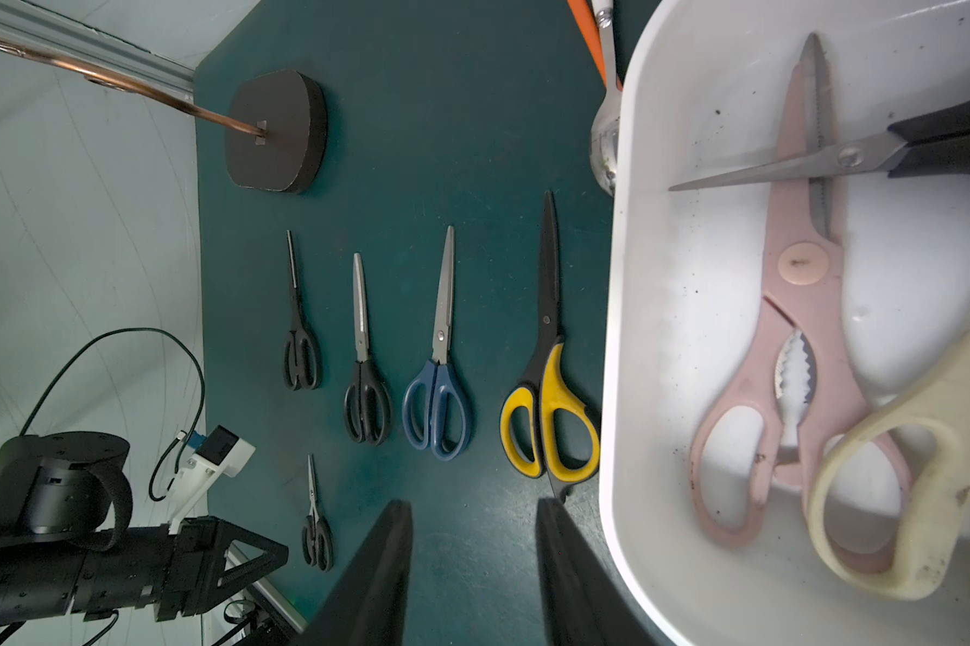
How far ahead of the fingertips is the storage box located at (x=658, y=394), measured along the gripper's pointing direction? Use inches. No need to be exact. 3 in.
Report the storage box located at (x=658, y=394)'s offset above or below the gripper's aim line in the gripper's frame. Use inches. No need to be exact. Down by 1 in.
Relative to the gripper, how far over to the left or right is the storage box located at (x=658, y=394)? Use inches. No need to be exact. Right by 4 in.
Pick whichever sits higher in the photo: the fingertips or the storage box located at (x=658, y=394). The storage box located at (x=658, y=394).
